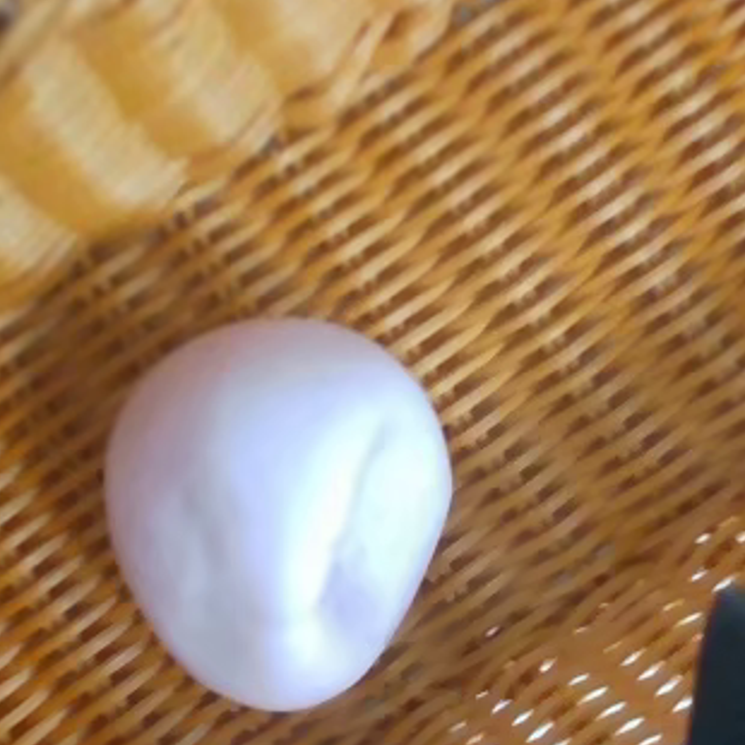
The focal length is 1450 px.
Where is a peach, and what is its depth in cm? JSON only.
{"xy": [279, 510], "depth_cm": 23.8}
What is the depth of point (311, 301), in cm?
27.8
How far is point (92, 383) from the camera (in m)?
0.275
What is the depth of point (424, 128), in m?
0.284
